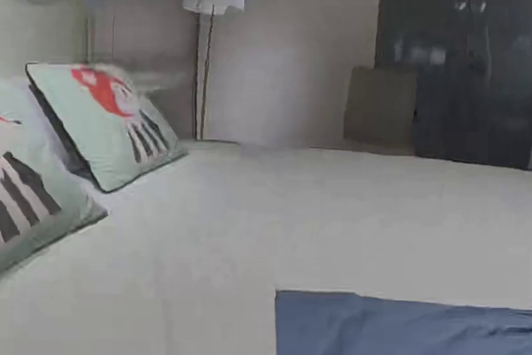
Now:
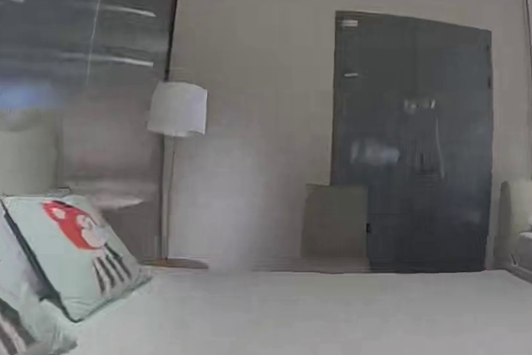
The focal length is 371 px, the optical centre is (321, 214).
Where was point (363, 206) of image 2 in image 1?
[412, 93]
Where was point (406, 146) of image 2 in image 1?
[455, 45]
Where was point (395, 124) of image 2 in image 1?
[445, 16]
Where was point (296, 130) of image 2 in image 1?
[341, 14]
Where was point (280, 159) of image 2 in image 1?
[323, 44]
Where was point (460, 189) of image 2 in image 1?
[508, 91]
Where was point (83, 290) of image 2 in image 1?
[116, 159]
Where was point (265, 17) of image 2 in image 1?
out of view
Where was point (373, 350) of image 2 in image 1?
[440, 227]
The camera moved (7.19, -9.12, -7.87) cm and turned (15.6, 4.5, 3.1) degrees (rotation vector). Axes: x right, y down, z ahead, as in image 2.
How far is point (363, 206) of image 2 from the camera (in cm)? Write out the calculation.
In image 1: (412, 93)
Lens distortion: too large to triangulate
Estimated depth ≈ 214.0 cm
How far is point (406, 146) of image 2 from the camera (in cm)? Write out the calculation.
In image 1: (455, 45)
Lens distortion: too large to triangulate
Estimated depth ≈ 300.5 cm
